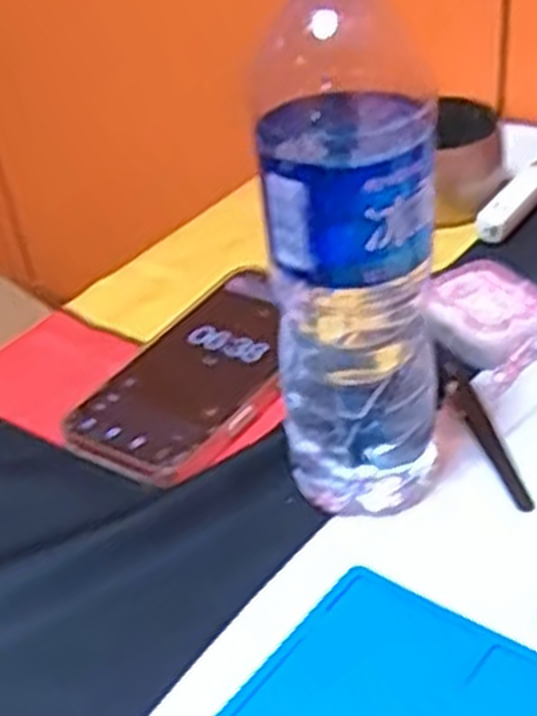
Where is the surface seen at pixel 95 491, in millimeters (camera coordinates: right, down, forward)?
(-81, 63, 468)

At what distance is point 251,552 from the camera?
0.423 metres

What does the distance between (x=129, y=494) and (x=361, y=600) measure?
4.96 inches

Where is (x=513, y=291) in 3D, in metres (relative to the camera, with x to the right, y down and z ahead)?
(0.129, -0.034, 0.534)

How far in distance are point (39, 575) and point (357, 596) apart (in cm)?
13.7

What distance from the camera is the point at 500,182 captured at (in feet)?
2.118

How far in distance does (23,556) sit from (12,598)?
26mm

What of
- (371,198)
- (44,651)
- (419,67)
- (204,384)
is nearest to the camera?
(371,198)

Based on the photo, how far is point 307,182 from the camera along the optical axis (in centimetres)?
34.9

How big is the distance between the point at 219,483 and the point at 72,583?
80mm

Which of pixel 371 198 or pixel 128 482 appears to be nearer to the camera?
pixel 371 198

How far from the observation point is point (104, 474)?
478 millimetres

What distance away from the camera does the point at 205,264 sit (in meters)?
0.640

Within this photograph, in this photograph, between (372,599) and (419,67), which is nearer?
(372,599)

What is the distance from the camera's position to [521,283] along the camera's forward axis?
53.9 centimetres

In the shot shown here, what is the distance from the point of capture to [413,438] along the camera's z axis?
42.8 centimetres

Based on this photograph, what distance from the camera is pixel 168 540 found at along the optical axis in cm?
43.4

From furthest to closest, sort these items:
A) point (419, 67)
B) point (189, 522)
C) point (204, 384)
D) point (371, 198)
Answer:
1. point (419, 67)
2. point (204, 384)
3. point (189, 522)
4. point (371, 198)

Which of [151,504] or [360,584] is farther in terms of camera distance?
[151,504]

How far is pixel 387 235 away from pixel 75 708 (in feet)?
0.686

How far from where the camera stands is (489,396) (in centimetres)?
49.8

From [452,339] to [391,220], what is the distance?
0.574ft

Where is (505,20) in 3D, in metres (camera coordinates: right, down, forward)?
(0.164, -0.229, 0.728)
